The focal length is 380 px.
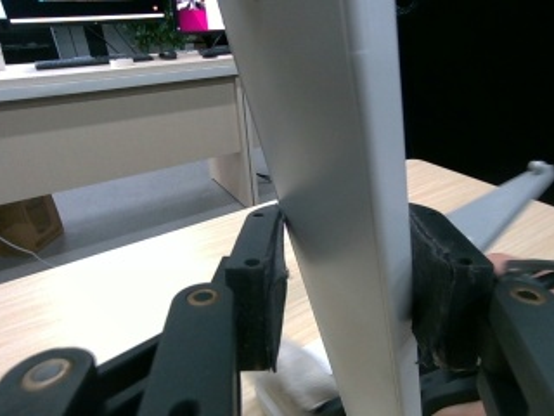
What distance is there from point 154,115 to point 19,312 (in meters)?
1.271

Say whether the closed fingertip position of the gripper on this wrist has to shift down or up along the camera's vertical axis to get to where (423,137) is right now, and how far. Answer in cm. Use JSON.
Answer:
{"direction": "up", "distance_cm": 28.6}

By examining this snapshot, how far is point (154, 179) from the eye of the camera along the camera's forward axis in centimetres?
245.2

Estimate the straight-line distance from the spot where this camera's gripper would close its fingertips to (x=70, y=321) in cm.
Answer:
37.2

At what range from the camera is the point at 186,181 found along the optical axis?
240.5 cm

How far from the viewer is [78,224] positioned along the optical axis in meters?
1.984

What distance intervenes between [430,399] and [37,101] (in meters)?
1.555

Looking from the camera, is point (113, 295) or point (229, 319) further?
point (113, 295)

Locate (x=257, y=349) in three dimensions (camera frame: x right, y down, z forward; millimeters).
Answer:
(-4, 29, 78)

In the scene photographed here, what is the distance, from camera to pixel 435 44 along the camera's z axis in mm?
1286

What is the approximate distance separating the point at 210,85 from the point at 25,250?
3.582 ft

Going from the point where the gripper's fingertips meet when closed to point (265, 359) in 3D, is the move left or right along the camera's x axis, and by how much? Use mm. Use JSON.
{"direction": "left", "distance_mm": 22}

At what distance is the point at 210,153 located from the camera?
1.748 metres

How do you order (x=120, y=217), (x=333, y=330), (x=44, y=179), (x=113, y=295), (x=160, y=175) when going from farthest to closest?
(x=160, y=175), (x=120, y=217), (x=44, y=179), (x=113, y=295), (x=333, y=330)

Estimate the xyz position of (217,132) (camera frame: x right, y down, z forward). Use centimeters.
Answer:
(-26.3, -33.8, 171.8)

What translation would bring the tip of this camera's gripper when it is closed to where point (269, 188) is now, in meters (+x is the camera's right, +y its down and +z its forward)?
(-0.060, -0.123, 2.087)

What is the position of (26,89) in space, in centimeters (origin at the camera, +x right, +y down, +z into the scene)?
(-82.3, -39.3, 131.5)

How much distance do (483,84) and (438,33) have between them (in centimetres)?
24.4

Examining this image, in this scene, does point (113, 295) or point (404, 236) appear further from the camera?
point (113, 295)

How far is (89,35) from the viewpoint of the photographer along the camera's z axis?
1786 millimetres

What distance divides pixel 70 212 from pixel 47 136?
794 mm

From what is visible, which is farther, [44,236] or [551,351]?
[44,236]

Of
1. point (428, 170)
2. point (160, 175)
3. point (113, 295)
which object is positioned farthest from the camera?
point (160, 175)

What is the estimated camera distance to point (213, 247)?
0.491 m

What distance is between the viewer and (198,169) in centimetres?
256.6

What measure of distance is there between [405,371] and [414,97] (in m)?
1.503

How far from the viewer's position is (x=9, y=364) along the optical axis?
0.347m
